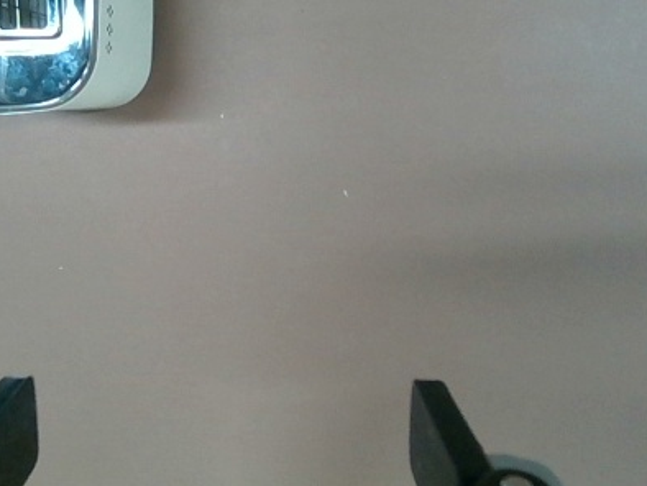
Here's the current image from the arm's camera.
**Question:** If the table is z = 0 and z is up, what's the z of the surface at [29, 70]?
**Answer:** about 172 mm

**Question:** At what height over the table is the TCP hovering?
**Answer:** about 456 mm

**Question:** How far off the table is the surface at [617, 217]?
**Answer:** about 0 mm

